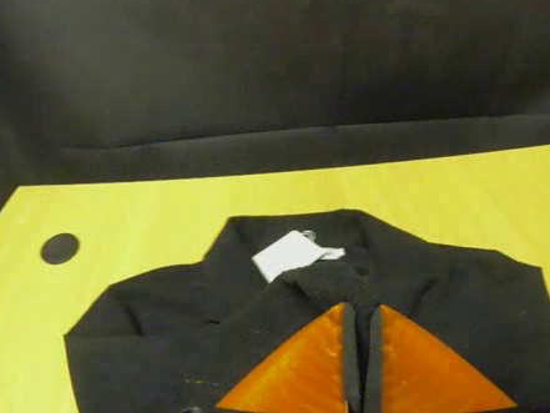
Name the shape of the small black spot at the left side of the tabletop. Round
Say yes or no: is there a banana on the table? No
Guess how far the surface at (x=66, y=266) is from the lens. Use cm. 37.9
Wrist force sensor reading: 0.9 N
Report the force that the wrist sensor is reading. The wrist force sensor reads 0.9 N.
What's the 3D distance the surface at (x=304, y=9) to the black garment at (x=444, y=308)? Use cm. 48.9
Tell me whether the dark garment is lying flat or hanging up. Lying flat
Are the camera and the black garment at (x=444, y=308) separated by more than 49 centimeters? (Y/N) N
